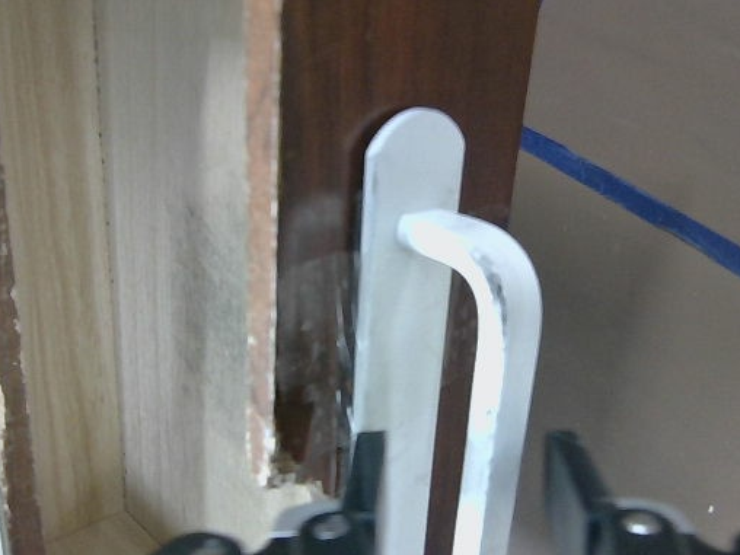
Question: If you measured straight from the surface at (88, 260) to the surface at (516, 112) with a ruler, what would you get? (Unit: inches)
Answer: 9.9 in

Question: If you measured straight from the surface at (195, 168) to the surface at (2, 222) with a ruler, what would you get? (Unit: inches)
Answer: 2.9 in

Question: If you measured straight from the surface at (34, 21) to the surface at (516, 147) with a ruler, what would you get? (Unit: inches)
Answer: 8.9 in

